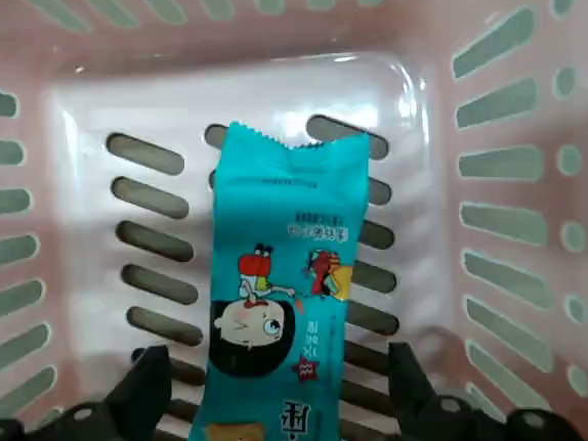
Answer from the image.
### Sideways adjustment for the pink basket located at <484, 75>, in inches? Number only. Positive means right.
2.4

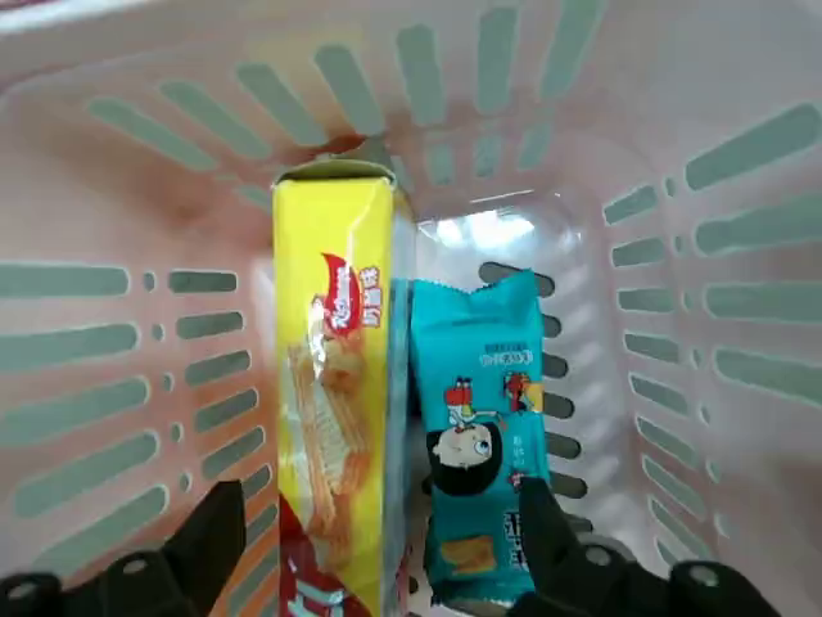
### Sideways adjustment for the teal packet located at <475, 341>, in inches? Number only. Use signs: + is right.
1.3

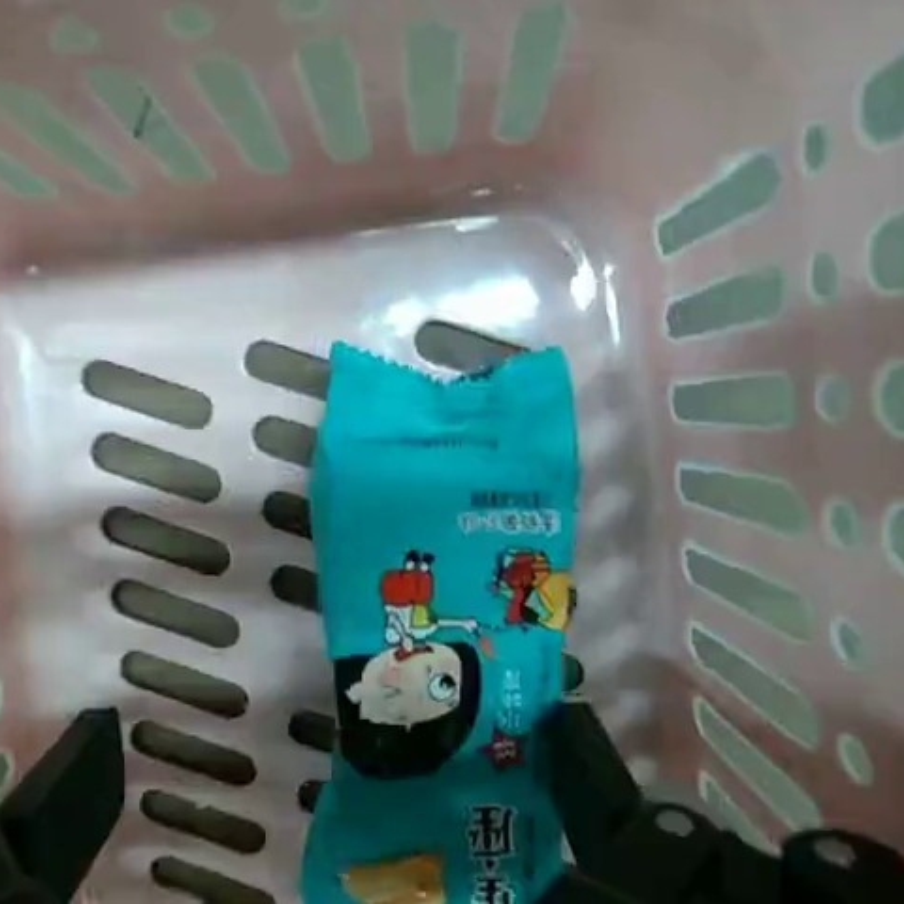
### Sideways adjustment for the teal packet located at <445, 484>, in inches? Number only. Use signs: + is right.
0.8

